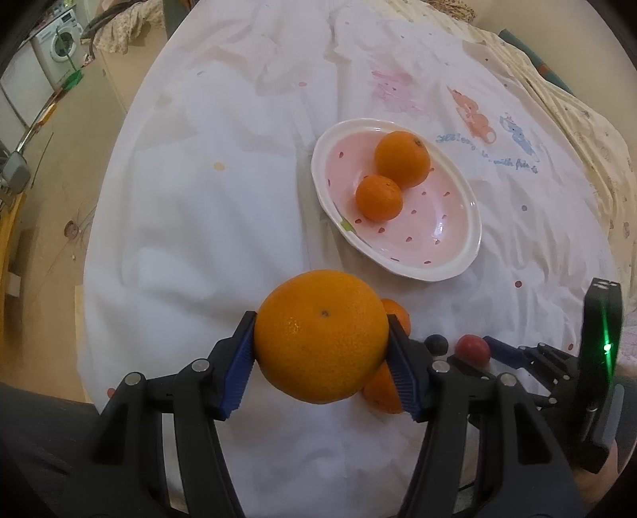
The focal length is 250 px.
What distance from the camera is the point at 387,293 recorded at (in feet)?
0.668

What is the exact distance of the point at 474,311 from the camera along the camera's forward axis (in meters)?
0.211

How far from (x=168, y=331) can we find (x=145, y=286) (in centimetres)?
3.9

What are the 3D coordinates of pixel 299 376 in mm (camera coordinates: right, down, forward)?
(-8, 45, 85)

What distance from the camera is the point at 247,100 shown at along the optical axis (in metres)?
0.231

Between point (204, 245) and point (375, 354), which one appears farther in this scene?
point (204, 245)

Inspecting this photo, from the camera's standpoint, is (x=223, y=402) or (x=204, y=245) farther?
(x=204, y=245)

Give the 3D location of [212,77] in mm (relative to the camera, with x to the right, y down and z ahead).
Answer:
(-136, -224, 225)

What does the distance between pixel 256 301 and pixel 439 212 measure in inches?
8.55

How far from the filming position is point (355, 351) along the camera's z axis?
0.089 metres

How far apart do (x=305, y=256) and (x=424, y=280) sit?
9.9cm

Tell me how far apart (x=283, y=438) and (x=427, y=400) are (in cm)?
13.0

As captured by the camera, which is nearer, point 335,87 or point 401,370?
point 401,370

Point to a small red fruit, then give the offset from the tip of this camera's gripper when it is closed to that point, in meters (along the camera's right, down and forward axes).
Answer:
(473, 349), offset (0.137, 0.049, 0.046)

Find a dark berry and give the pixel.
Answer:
[436, 343]

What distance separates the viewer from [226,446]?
4.97 inches

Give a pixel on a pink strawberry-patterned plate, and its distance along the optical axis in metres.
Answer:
(457, 262), 0.209 metres

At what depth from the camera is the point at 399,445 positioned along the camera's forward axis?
0.150m

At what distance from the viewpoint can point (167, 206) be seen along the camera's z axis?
0.548 ft

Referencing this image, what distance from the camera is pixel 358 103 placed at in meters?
0.277

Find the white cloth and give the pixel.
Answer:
(191, 222)
